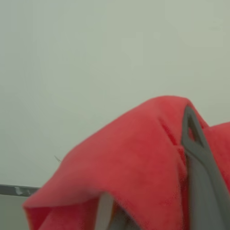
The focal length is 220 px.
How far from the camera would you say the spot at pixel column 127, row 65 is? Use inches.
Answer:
Along the camera's viewing axis, the spot at pixel column 127, row 65 is 23.7 inches out.
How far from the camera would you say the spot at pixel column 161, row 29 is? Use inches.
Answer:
Along the camera's viewing axis, the spot at pixel column 161, row 29 is 20.9 inches out.
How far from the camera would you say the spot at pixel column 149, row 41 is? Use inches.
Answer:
Along the camera's viewing axis, the spot at pixel column 149, row 41 is 21.8 inches out.
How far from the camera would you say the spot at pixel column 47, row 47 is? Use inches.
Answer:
Along the camera's viewing axis, the spot at pixel column 47, row 47 is 26.2 inches out.
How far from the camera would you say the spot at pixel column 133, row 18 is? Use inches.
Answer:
Along the camera's viewing axis, the spot at pixel column 133, row 18 is 21.4 inches out.
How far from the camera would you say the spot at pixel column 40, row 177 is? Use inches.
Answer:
Along the camera's viewing axis, the spot at pixel column 40, row 177 is 35.6 inches out.
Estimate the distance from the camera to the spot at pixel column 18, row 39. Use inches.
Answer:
The distance from the camera to the spot at pixel column 18, row 39 comes out to 27.0 inches.
